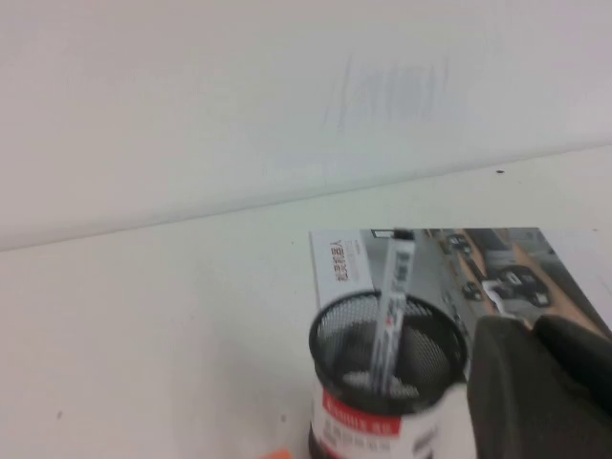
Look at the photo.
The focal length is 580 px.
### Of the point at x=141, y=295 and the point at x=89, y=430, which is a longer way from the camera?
point at x=141, y=295

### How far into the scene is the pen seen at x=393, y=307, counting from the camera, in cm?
32.5

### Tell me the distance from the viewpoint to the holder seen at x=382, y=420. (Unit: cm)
33.3

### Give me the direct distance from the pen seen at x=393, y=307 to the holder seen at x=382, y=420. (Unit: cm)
6.6

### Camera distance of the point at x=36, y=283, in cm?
59.4

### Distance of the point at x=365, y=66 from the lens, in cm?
66.2

